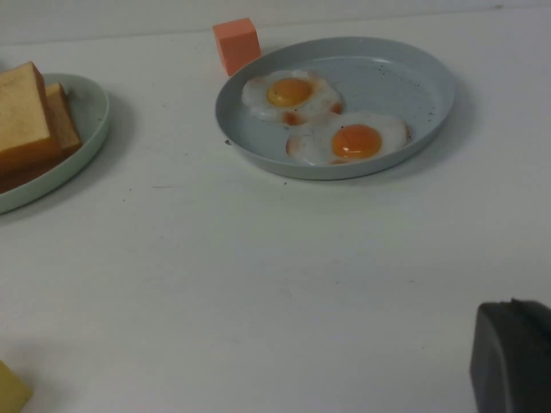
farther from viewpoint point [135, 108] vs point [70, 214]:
point [135, 108]
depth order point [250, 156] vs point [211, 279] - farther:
point [250, 156]
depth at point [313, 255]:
31.7 centimetres
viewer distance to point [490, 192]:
33.4 centimetres
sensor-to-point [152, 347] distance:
28.7 centimetres
